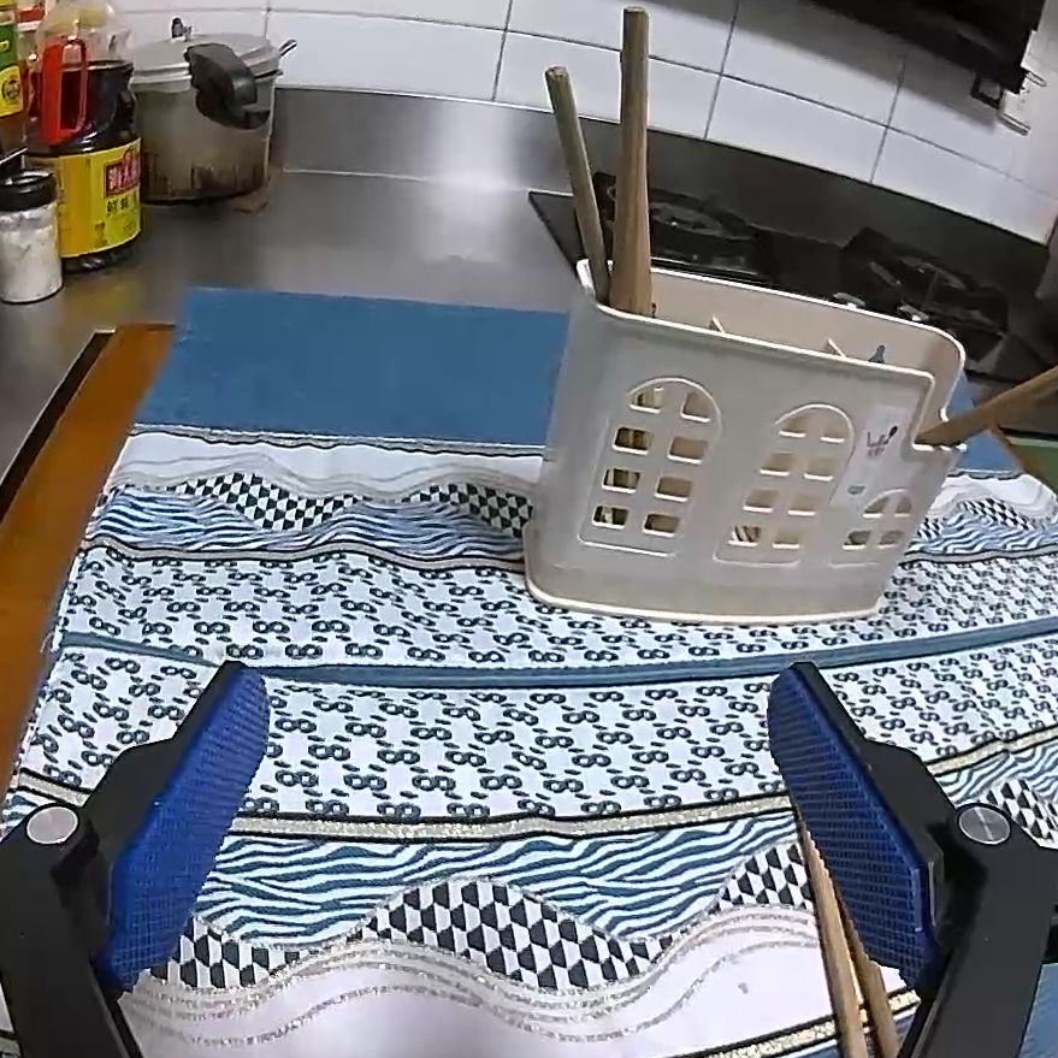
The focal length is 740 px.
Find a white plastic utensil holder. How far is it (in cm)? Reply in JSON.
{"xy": [734, 464], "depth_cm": 29.1}
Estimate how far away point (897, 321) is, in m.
0.325
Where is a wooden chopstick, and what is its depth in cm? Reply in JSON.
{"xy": [1028, 388], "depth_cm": 26.4}
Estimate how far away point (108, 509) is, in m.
0.328
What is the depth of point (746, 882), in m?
0.237
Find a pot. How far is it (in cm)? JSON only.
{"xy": [206, 94], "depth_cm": 64.6}
